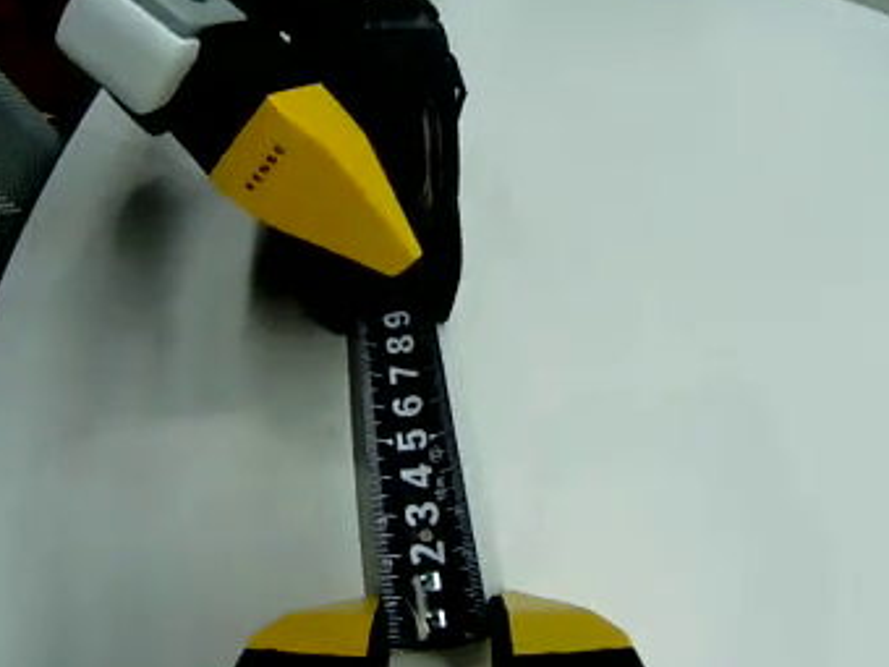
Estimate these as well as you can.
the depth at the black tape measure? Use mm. Close to 124 millimetres.
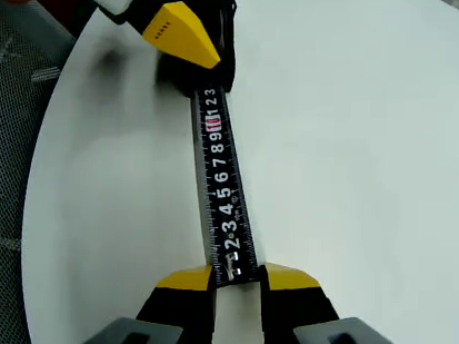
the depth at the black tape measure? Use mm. Close to 130 millimetres.
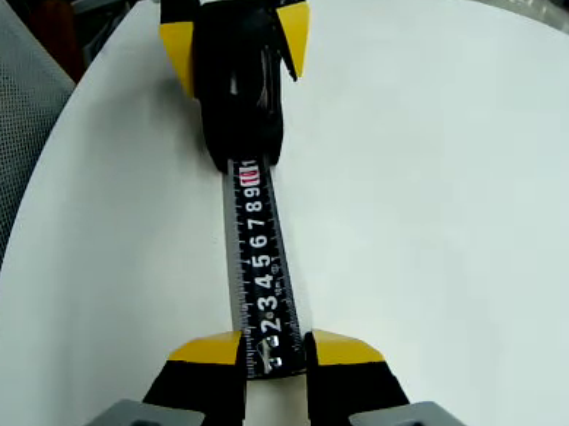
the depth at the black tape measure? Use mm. Close to 128 millimetres.
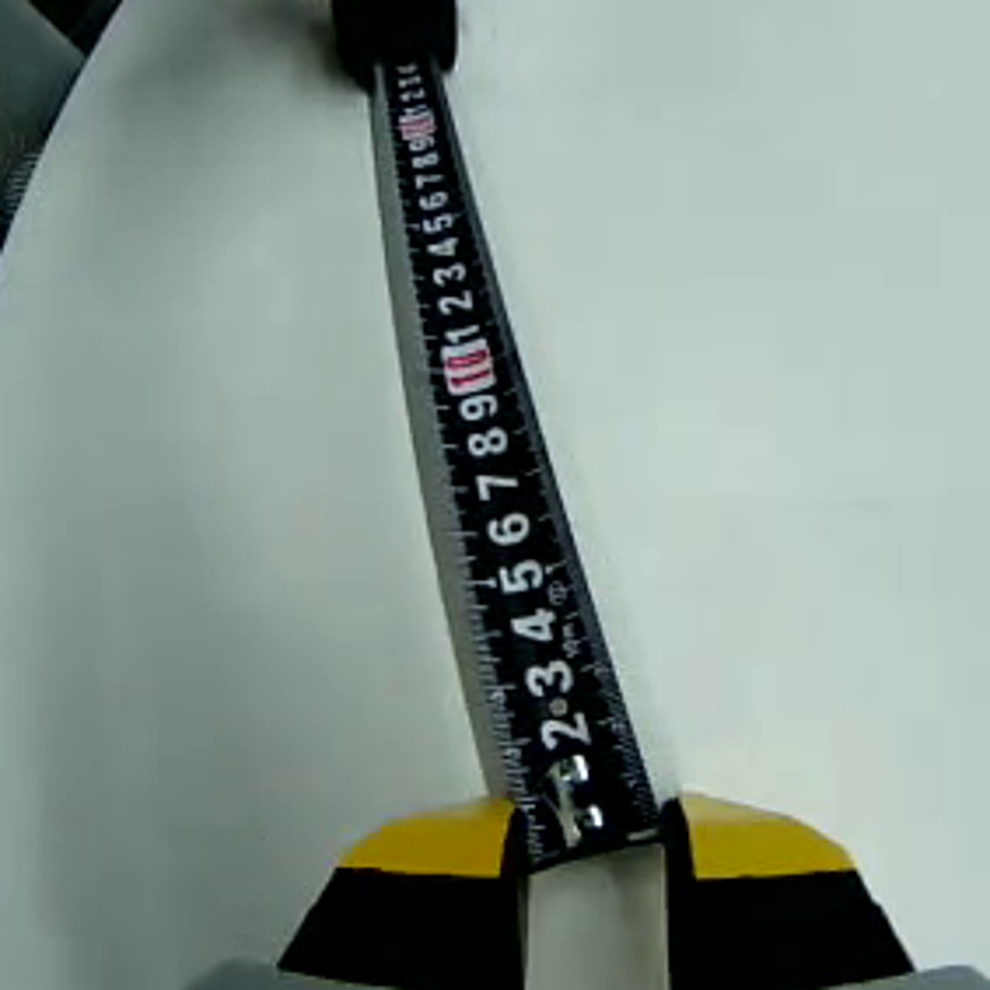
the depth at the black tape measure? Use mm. Close to 136 millimetres.
